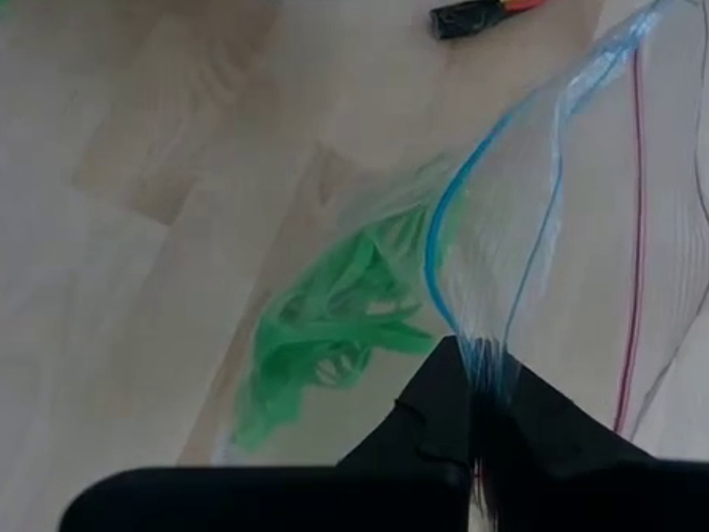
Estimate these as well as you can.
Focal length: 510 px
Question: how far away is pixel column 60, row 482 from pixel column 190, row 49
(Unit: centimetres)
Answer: 19.0 centimetres

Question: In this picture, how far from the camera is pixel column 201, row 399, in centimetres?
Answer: 22.9 centimetres

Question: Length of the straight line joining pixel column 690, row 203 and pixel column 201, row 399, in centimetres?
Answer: 32.3 centimetres

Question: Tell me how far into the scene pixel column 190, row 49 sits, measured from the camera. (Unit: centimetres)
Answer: 24.7 centimetres

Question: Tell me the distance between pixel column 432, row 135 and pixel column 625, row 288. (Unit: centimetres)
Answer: 15.3 centimetres

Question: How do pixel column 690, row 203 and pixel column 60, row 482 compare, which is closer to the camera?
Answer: pixel column 60, row 482

